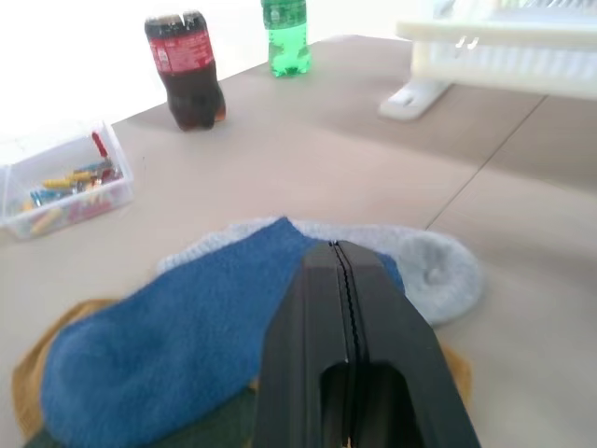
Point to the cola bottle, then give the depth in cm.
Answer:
(186, 69), 37.9 cm

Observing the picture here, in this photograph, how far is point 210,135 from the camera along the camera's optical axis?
41.5 cm

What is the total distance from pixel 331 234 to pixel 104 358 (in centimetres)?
14.3

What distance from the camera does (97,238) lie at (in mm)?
287

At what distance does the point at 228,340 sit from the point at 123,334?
5.4cm

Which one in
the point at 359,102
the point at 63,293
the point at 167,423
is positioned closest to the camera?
the point at 167,423

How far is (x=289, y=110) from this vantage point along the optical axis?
1.473ft

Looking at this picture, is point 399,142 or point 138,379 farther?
point 399,142

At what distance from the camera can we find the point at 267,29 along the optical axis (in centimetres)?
51.2

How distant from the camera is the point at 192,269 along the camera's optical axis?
19.9cm

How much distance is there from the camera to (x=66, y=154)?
1.203ft

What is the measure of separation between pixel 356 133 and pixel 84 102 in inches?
17.25

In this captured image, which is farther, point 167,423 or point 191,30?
point 191,30

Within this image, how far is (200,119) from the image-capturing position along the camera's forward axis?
1.381 feet

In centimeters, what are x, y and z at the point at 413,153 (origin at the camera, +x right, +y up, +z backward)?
(10.6, 6.5, -33.6)

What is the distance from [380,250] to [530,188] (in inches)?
5.77

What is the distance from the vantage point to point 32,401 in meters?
0.173

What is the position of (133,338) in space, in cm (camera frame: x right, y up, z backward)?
(-7.9, -5.4, -17.6)
